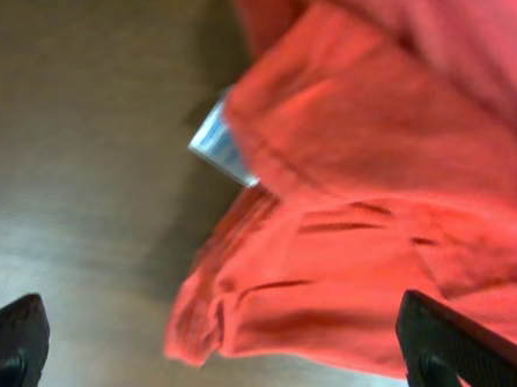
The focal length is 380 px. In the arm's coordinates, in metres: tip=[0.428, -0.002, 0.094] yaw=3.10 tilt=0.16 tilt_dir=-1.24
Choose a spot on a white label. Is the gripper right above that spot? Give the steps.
White label: at (223, 144)
Where the gripper would land: (235, 185)
Error right in the image: about -0.005 m
Error up in the image: about 0.024 m
Image right, in the arm's axes = (cos(yaw), sin(yaw)) = (cos(3.10), sin(3.10)) = (-0.999, 0.042)
Image up, in the arm's axes = (-sin(yaw), cos(yaw)) = (-0.042, -0.999)
Move = error right * image right + error up * image up = -0.005 * (-0.999, 0.042) + 0.024 * (-0.042, -0.999) = (0.004, -0.024) m
New position = tip + move = (0.428, -0.002) + (0.004, -0.024) = (0.432, -0.026) m
Distance to move = sqrt(0.004^2 + (-0.024)^2) = 0.024 m
Lined up (within 0.02 m)? 0.024 >= 0.02, so no
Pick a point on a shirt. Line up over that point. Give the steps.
Shirt: at (340, 259)
Where the gripper would land: (235, 185)
Error right in the image: about 0.058 m
Error up in the image: about -0.040 m
Image right, in the arm's axes = (cos(yaw), sin(yaw)) = (cos(3.10), sin(3.10)) = (-0.999, 0.042)
Image up, in the arm's axes = (-sin(yaw), cos(yaw)) = (-0.042, -0.999)
Move = error right * image right + error up * image up = 0.058 * (-0.999, 0.042) + (-0.040) * (-0.042, -0.999) = (-0.056, 0.042) m
New position = tip + move = (0.428, -0.002) + (-0.056, 0.042) = (0.372, 0.040) m
Distance to move = sqrt((-0.056)^2 + 0.042^2) = 0.070 m
Lined up before the move (within 0.02 m)? 0.070 >= 0.02, so no
